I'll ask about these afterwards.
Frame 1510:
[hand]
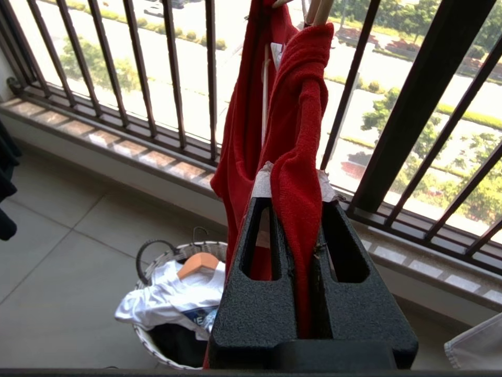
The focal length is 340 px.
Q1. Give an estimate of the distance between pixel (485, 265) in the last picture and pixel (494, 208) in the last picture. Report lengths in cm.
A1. About 18.2 centimetres.

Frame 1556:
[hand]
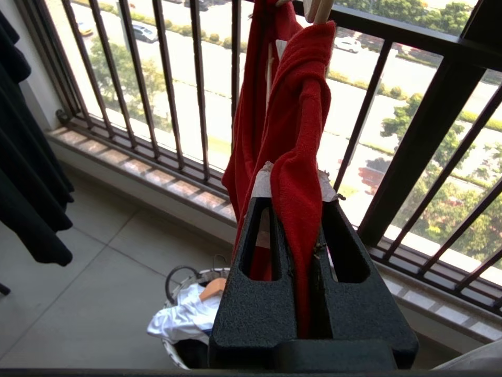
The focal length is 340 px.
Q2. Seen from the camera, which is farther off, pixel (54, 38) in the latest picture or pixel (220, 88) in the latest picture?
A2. Pixel (54, 38) in the latest picture.

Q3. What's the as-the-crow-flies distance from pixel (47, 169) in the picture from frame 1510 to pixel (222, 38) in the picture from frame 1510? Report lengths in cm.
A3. About 116.2 centimetres.

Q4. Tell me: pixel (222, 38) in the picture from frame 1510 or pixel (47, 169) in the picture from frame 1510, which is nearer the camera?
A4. Pixel (222, 38) in the picture from frame 1510.

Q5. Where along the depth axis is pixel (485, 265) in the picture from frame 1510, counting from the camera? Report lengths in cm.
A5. About 97.6 centimetres.

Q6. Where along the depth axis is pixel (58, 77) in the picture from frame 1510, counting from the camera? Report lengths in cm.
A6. About 132.5 centimetres.

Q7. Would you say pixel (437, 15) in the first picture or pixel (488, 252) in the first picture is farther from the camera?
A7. Pixel (488, 252) in the first picture.

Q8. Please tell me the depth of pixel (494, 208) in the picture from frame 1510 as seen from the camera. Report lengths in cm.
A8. About 91.8 centimetres.

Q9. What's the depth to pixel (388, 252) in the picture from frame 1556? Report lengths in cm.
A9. About 115.5 centimetres.

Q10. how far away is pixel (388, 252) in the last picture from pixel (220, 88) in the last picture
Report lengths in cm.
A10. About 78.4 centimetres.

